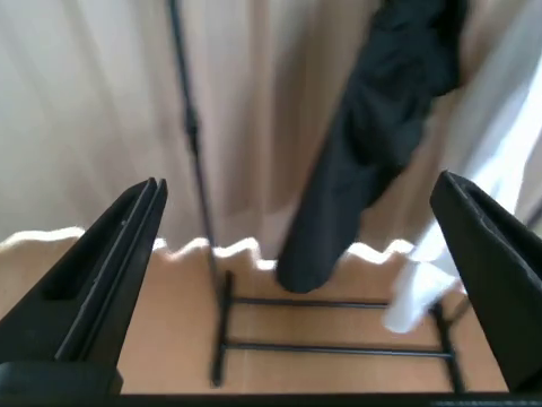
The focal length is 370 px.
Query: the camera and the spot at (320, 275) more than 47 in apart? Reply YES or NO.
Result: NO.
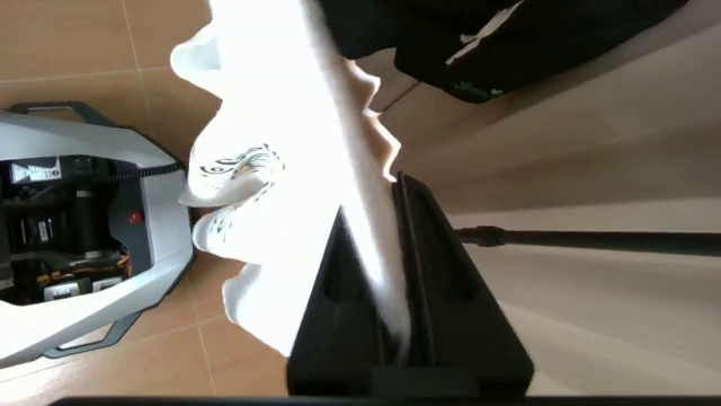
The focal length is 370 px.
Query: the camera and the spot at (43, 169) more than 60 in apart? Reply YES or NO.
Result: NO.
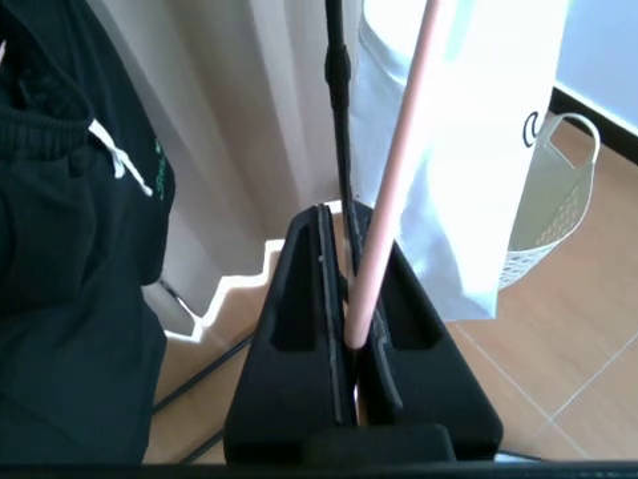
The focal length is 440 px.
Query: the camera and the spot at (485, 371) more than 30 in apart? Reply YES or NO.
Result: YES.
